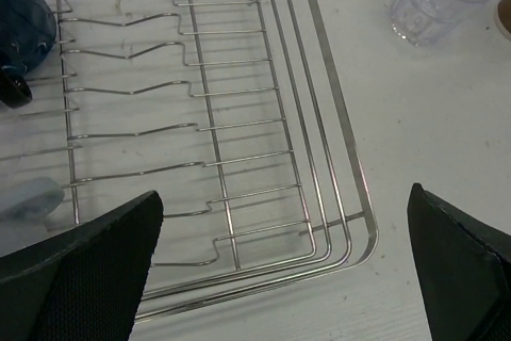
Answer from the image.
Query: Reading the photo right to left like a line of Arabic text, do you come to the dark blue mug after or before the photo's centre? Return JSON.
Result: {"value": "after"}
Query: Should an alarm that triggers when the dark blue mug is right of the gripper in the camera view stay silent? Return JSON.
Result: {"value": "yes"}
